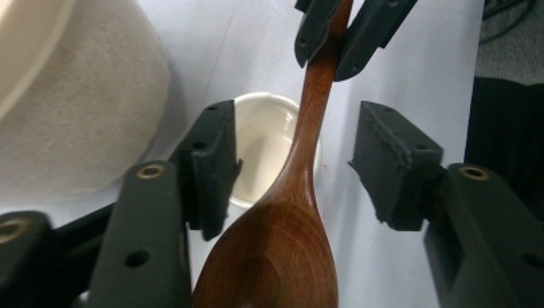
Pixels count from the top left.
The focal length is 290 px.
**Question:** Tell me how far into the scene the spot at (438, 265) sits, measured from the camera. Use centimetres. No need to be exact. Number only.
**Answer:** 7

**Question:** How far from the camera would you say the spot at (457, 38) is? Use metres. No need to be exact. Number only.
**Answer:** 0.23

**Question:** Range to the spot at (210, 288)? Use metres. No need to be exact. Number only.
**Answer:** 0.08

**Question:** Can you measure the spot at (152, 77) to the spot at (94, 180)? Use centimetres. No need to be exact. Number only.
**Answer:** 8

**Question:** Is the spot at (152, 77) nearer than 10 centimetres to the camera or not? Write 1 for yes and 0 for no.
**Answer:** 0

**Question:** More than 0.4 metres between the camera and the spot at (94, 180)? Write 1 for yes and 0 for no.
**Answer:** 0

